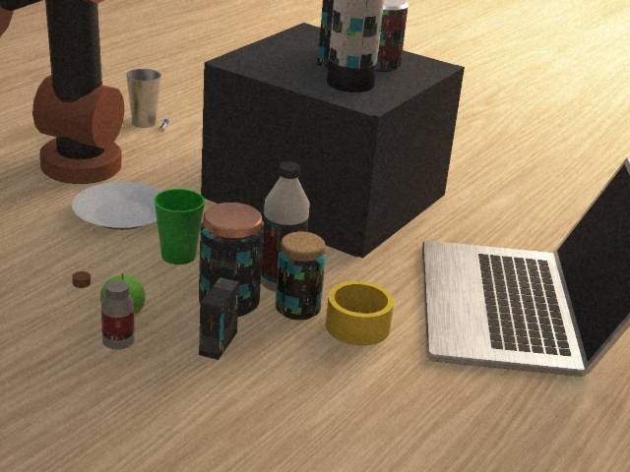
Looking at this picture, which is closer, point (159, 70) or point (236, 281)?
point (236, 281)

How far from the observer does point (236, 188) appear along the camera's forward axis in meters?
1.729

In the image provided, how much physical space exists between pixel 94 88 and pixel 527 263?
0.778 metres

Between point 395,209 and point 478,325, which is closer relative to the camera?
point 478,325

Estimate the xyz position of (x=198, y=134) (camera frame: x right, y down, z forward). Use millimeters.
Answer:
(-228, -199, 2013)

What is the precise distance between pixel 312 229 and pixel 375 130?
222 mm

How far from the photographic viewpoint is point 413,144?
1.667 metres

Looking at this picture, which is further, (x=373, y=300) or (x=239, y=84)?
(x=239, y=84)

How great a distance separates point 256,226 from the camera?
4.635 ft

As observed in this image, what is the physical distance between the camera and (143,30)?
2.524 meters

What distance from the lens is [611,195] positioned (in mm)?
1578

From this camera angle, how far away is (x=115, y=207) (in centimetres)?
171.7

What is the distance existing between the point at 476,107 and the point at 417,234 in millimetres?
620

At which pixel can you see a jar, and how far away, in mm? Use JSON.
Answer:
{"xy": [232, 251], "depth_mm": 1406}

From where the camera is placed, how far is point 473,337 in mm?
1449

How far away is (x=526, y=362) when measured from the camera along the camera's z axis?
140.7 cm

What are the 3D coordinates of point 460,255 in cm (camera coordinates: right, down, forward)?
(23.3, 3.1, 165.1)

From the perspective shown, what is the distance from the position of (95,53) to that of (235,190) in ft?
1.072
